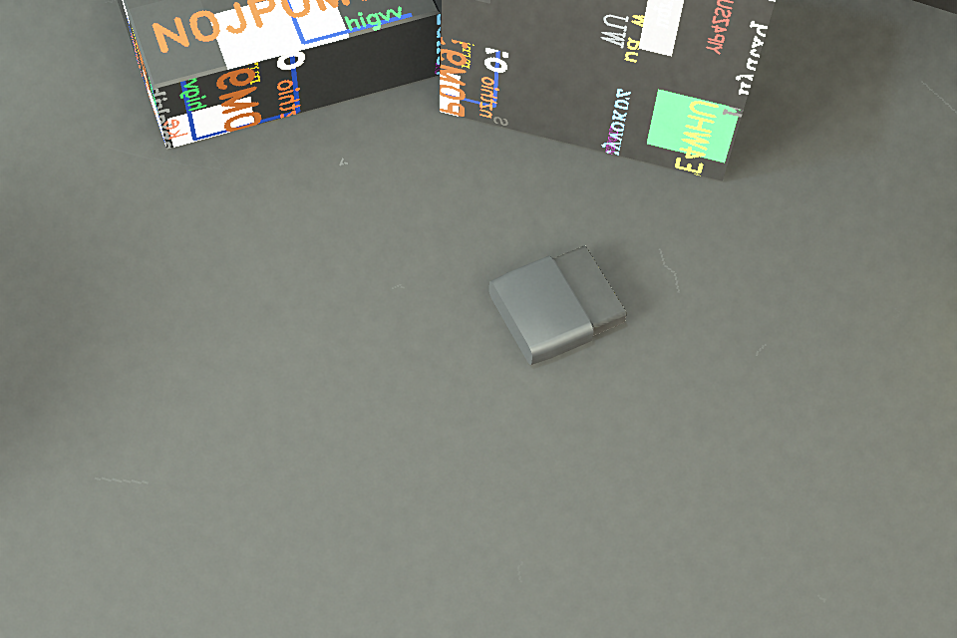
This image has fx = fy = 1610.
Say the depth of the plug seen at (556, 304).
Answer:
438 mm
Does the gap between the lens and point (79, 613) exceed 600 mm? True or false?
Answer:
false
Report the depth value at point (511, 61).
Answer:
450 mm
